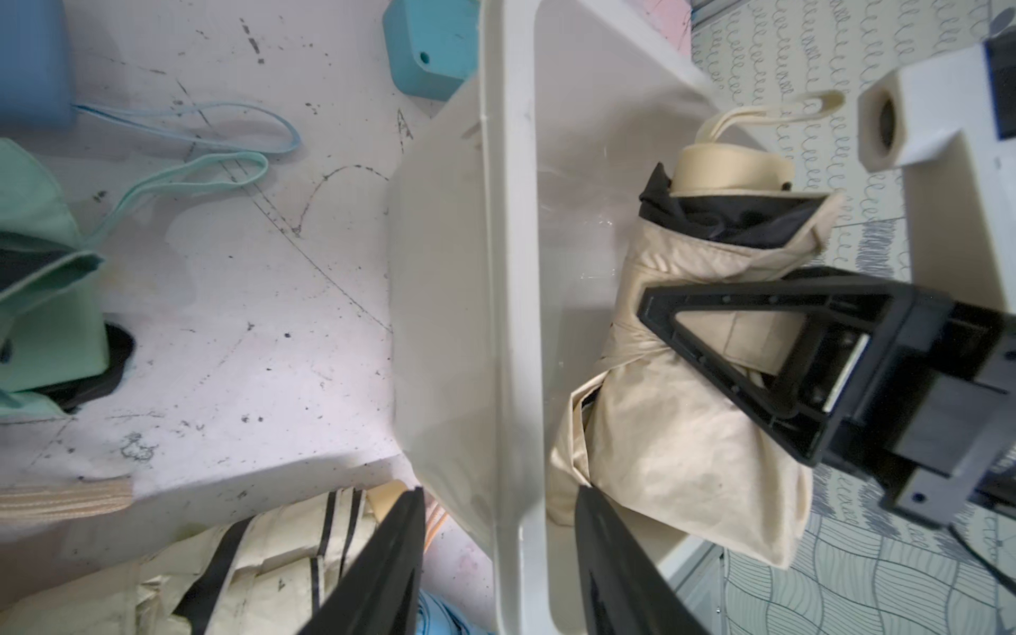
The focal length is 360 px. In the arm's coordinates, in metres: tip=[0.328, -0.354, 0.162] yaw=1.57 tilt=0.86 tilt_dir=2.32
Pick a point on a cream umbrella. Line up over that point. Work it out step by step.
Cream umbrella: pixel (677, 451)
Spot straight below the gripper: (500, 510)
Error right in the picture ≈ 0.107 m
Error up in the picture ≈ -0.006 m (as if seen from straight overhead; perspective puts the point's pixel above the landing spot)
Picture right, in the arm's axes = (cos(yaw), sin(yaw)) = (cos(1.57), sin(1.57)) = (0.001, 1.000)
Picture up, in the arm's axes = (-sin(yaw), cos(yaw)) = (-1.000, 0.001)
Move = error right × picture right + error up × picture up = 0.107 × (0.001, 1.000) + (-0.006) × (-1.000, 0.001) = (0.006, 0.107) m
Goal = tip + move = (0.328, -0.354) + (0.006, 0.107) = (0.334, -0.247) m
Length of the move = √(0.006² + 0.107²) = 0.107 m
Already lined up (within 0.02 m)? 0.107 ≥ 0.02, so no
